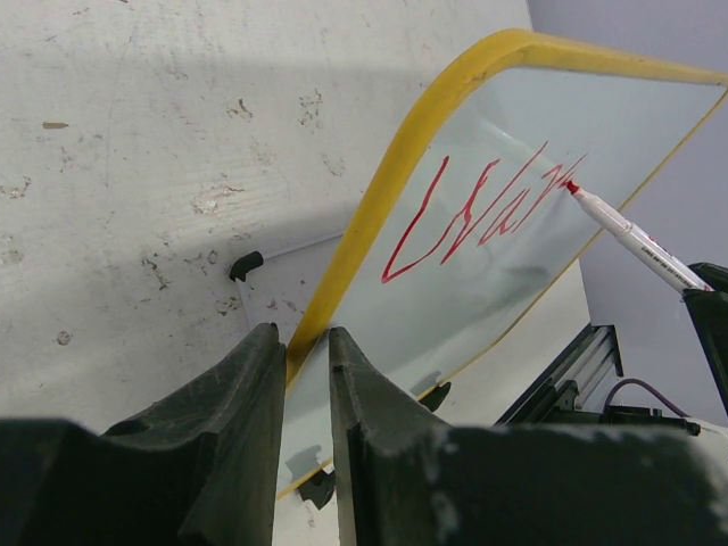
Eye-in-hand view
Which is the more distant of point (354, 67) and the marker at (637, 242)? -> point (354, 67)
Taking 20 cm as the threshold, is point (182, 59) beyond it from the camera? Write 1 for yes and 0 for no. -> 1
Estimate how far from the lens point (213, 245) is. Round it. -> ~31 cm
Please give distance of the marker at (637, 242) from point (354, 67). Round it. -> ~29 cm
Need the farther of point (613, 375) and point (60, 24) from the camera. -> point (613, 375)
